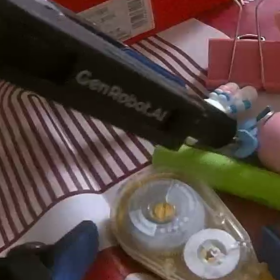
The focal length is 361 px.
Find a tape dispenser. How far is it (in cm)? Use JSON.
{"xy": [184, 236], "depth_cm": 15.0}
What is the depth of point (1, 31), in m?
0.081
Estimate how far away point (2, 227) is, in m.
0.182
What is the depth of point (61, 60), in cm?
8.8
